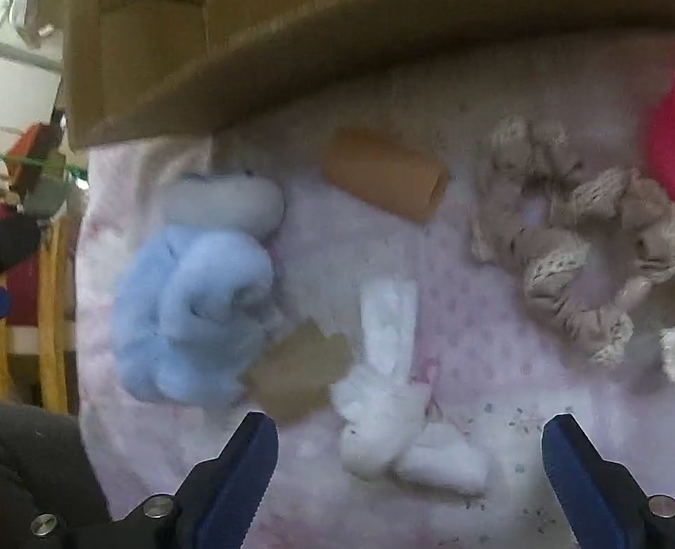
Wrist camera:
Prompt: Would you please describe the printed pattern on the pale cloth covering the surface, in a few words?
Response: Purple dots and small floral sprigs

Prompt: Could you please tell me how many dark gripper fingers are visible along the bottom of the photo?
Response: There are two gripper fingers visible.

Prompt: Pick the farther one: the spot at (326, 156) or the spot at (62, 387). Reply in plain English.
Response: The spot at (62, 387) is further.

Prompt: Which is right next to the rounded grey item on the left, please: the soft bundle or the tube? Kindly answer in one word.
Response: Bundle

